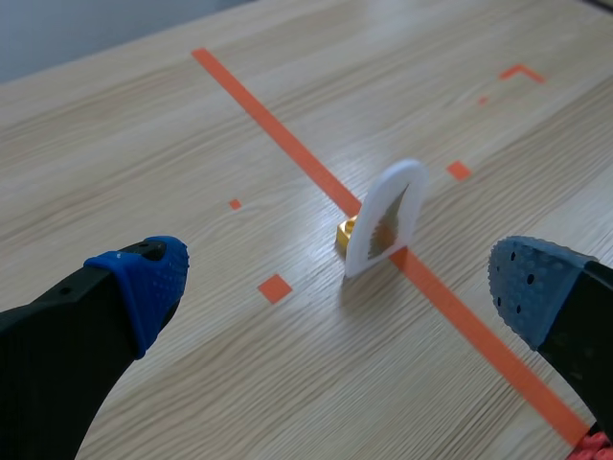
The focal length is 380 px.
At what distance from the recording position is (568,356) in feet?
0.275

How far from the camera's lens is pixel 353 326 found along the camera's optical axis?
0.279m

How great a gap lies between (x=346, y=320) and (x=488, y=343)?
105mm

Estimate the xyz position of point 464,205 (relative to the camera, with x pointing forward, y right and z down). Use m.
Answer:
(0.343, 0.141, -0.029)

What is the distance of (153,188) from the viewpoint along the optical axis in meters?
0.343

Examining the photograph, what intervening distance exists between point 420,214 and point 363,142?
10.0cm

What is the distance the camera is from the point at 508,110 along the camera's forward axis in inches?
16.50

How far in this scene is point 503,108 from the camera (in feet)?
1.381

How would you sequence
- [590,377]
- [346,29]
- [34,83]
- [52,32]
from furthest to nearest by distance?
[52,32] → [346,29] → [34,83] → [590,377]

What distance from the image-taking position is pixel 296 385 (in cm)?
25.5

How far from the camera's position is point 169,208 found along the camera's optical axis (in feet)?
1.087

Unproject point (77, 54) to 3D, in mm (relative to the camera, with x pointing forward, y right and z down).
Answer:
(854, -534, -421)

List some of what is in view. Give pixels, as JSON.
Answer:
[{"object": "yellow block", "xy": [345, 233]}]

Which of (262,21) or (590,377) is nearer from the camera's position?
(590,377)

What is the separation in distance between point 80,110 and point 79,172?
0.293 ft

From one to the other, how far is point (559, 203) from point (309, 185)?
0.235 m

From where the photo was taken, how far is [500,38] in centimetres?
49.8

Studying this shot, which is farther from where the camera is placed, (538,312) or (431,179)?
(431,179)
